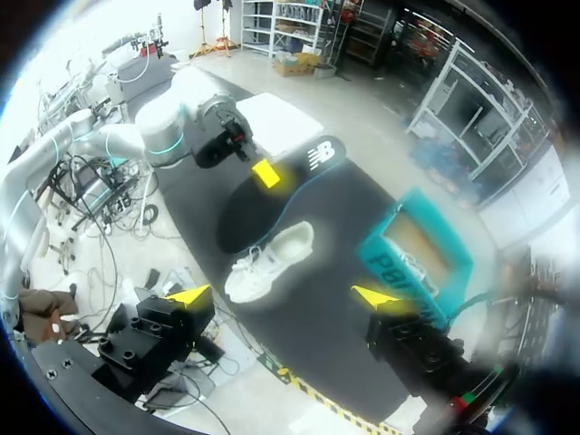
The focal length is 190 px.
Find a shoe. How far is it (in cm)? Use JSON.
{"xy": [269, 264], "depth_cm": 41.4}
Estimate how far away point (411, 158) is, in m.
1.993
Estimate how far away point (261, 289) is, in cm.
48.1
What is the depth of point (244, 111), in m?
0.700
